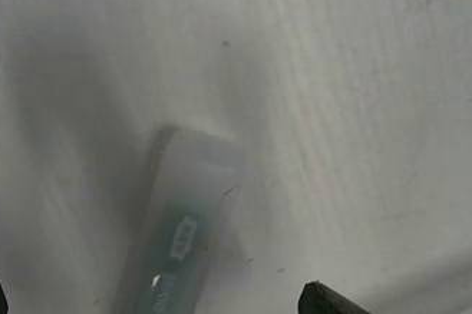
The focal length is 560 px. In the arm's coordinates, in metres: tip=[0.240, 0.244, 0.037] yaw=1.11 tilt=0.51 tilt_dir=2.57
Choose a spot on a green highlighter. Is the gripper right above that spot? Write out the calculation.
Green highlighter: pixel (200, 171)
Going straight down, the gripper lands at: (149, 265)
Error right in the picture: about 0.014 m
Error up in the picture: about 0.027 m
Picture right, in the arm's axes = (cos(yaw), sin(yaw)) = (cos(1.11), sin(1.11)) = (0.445, 0.896)
Picture up, in the arm's axes = (-sin(yaw), cos(yaw)) = (-0.896, 0.445)
Move = error right * picture right + error up * picture up = 0.014 * (0.445, 0.896) + 0.027 * (-0.896, 0.445) = (-0.018, 0.025) m
Target = tip + move = (0.240, 0.244) + (-0.018, 0.025) = (0.222, 0.269) m
Distance to move = sqrt((-0.018)^2 + 0.025^2) = 0.031 m
Lined up (within 0.02 m)? 0.031 >= 0.02, so no
